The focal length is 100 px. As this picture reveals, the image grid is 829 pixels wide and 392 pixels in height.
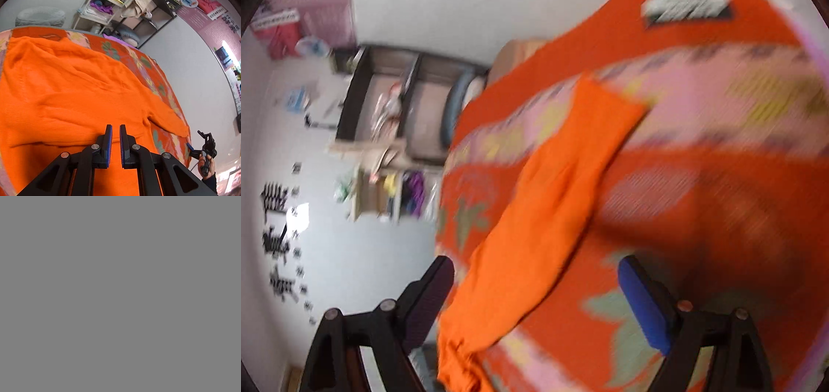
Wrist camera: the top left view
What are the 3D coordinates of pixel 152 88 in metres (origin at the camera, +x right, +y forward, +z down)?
(0.130, 0.385, -0.038)

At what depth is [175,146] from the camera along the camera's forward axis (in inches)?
12.43

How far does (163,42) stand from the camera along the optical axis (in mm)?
996

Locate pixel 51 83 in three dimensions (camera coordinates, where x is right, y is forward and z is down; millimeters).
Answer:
(-111, 131, -25)

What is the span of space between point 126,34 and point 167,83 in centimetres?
74.0

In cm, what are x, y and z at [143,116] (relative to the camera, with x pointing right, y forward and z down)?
(5.7, 23.5, 4.5)

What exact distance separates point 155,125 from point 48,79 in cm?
28.3

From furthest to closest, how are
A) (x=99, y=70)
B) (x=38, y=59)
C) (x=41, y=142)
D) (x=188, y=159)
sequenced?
(x=188, y=159) → (x=99, y=70) → (x=38, y=59) → (x=41, y=142)

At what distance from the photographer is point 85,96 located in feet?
0.533

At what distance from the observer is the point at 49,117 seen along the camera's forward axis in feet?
0.343

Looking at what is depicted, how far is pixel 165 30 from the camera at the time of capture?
930mm

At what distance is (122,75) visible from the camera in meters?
0.240

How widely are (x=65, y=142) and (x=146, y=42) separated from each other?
1370 mm

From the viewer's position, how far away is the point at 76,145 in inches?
4.54

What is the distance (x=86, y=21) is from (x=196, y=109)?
1.477 meters

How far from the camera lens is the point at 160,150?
245 mm

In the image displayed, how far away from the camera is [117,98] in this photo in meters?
0.207

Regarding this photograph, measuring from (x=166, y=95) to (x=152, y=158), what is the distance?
45.0cm

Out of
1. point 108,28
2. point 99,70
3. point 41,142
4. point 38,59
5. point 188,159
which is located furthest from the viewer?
point 108,28

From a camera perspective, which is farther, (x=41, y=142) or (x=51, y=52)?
(x=51, y=52)

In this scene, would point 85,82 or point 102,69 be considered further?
point 102,69

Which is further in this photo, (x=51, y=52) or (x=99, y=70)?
(x=99, y=70)

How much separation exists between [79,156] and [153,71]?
512 millimetres
